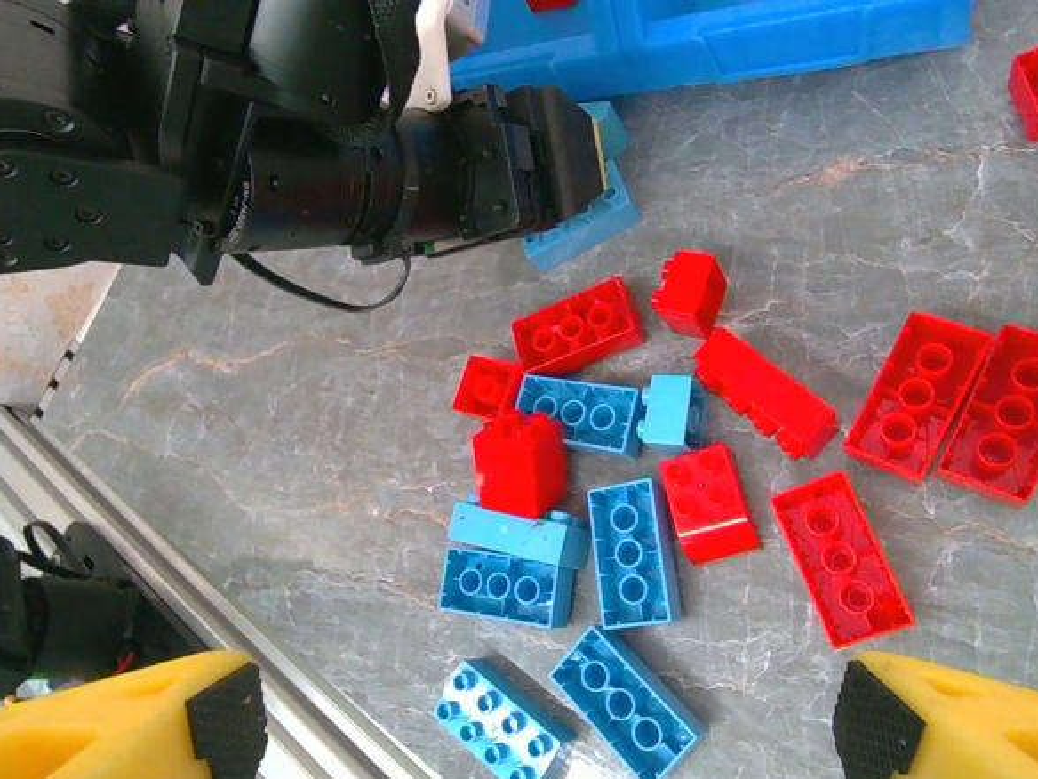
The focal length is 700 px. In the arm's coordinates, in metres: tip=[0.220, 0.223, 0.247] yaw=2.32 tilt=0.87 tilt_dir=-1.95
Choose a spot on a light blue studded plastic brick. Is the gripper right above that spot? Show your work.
Light blue studded plastic brick: at (496, 721)
Where the gripper would land: (798, 657)
Gap right in the image ≈ -0.136 m
Gap up in the image ≈ -0.028 m
Image right, in the arm's axes = (cos(yaw), sin(yaw)) = (cos(2.32), sin(2.32)) = (-0.681, 0.732)
Image up, in the arm's axes = (-sin(yaw), cos(yaw)) = (-0.732, -0.681)
Move = gap right * image right + gap up * image up = -0.136 * (-0.681, 0.732) + (-0.028) * (-0.732, -0.681) = (0.113, -0.080) m
Goal = tip + move = (0.220, 0.223) + (0.113, -0.080) = (0.333, 0.143) m
Length of the move = sqrt(0.113^2 + (-0.080)^2) = 0.138 m
Lined up (within 0.02 m)? 0.138 >= 0.02, so no
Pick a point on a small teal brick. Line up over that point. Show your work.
Small teal brick: at (612, 212)
Where the gripper would land: (798, 657)
Gap right in the image ≈ -0.066 m
Gap up in the image ≈ 0.223 m
Image right, in the arm's axes = (cos(yaw), sin(yaw)) = (cos(2.32), sin(2.32)) = (-0.681, 0.732)
Image up, in the arm's axes = (-sin(yaw), cos(yaw)) = (-0.732, -0.681)
Move = gap right * image right + gap up * image up = -0.066 * (-0.681, 0.732) + 0.223 * (-0.732, -0.681) = (-0.118, -0.200) m
Goal = tip + move = (0.220, 0.223) + (-0.118, -0.200) = (0.102, 0.023) m
Length of the move = sqrt((-0.118)^2 + (-0.200)^2) = 0.232 m
Already lined up (within 0.02 m)? 0.232 >= 0.02, so no
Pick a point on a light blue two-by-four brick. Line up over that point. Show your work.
Light blue two-by-four brick: at (557, 541)
Where the gripper would land: (798, 657)
Gap right in the image ≈ -0.096 m
Gap up in the image ≈ 0.051 m
Image right, in the arm's axes = (cos(yaw), sin(yaw)) = (cos(2.32), sin(2.32)) = (-0.681, 0.732)
Image up, in the arm's axes = (-sin(yaw), cos(yaw)) = (-0.732, -0.681)
Move = gap right * image right + gap up * image up = -0.096 * (-0.681, 0.732) + 0.051 * (-0.732, -0.681) = (0.028, -0.105) m
Goal = tip + move = (0.220, 0.223) + (0.028, -0.105) = (0.248, 0.118) m
Length of the move = sqrt(0.028^2 + (-0.105)^2) = 0.109 m
Already lined up (within 0.02 m)? 0.109 >= 0.02, so no
